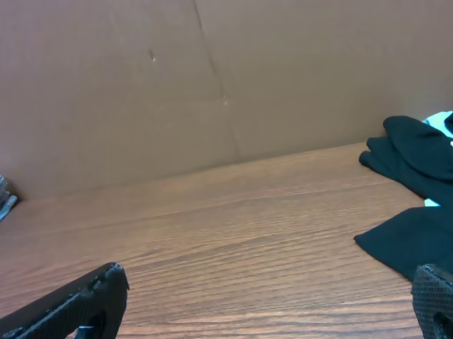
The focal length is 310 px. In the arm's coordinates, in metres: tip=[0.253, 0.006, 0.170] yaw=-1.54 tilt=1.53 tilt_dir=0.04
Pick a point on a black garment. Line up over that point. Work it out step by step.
Black garment: pixel (448, 235)
Where the gripper would land: below the picture
Offset right in the picture ≈ 0.160 m
Offset up in the picture ≈ 0.188 m
Picture right, in the arm's axes = (cos(yaw), sin(yaw)) = (cos(-1.54), sin(-1.54)) = (0.031, -1.000)
Picture up, in the arm's axes = (-sin(yaw), cos(yaw)) = (1.000, 0.031)
Move = offset right · picture right + offset up · picture up = 0.160 · (0.031, -1.000) + 0.188 · (1.000, 0.031) = (0.193, -0.154) m
Target = tip + move = (0.253, 0.006) + (0.193, -0.154) = (0.446, -0.148) m
Distance to move = √(0.193² + (-0.154)²) = 0.247 m
Lined up before the move (within 0.02 m)? 0.247 ≥ 0.02, so no
